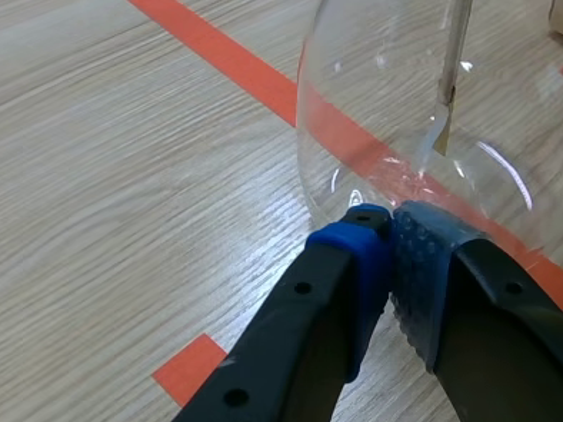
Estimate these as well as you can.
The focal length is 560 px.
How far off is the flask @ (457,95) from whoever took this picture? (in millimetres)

133 mm.

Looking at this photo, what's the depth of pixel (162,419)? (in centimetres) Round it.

17 cm.

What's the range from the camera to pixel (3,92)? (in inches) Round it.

11 in.

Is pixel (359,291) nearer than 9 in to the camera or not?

Yes.

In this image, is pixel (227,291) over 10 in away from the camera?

No.

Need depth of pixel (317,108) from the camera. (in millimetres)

154 mm.

